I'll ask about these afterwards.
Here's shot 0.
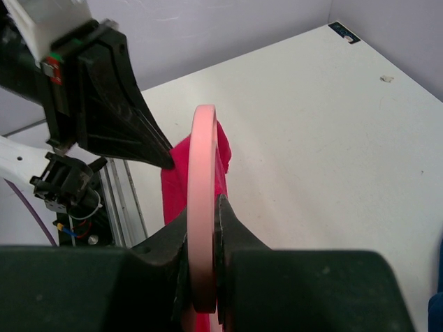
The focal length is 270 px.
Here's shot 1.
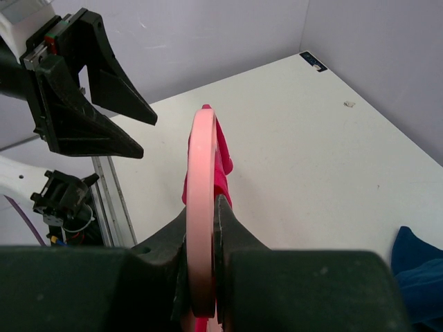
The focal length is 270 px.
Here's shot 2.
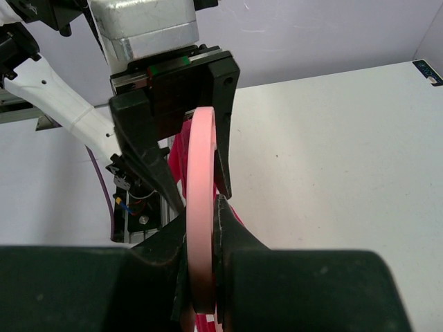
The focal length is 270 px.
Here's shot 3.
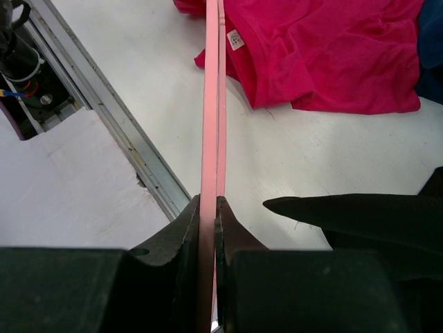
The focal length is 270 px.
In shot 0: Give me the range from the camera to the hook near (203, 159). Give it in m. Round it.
0.08
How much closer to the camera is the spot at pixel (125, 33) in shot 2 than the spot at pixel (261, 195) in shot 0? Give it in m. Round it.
0.42
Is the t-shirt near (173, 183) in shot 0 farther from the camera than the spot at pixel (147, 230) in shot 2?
No.
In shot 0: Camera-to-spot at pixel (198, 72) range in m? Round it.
0.76
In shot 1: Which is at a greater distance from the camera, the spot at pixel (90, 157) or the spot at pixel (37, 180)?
spot at pixel (90, 157)
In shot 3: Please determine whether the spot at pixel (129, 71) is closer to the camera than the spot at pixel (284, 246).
No.
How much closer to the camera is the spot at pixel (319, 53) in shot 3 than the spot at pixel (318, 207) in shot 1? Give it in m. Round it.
0.18
